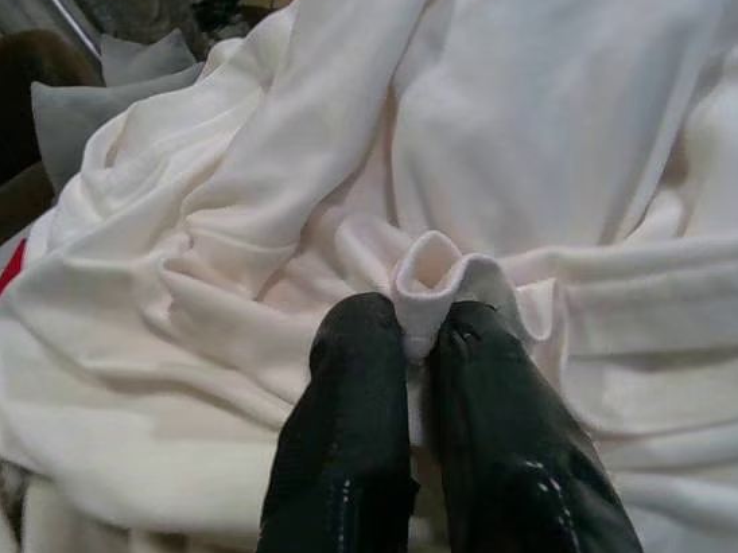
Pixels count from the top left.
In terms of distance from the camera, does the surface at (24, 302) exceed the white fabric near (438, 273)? yes
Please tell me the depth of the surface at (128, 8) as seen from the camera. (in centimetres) approximately 111.4 cm
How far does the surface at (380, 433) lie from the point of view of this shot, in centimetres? approximately 6.4 cm
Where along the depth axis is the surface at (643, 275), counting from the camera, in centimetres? approximately 9.6 cm
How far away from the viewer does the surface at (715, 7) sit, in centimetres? approximately 10.1 cm
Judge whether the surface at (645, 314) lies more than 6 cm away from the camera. yes
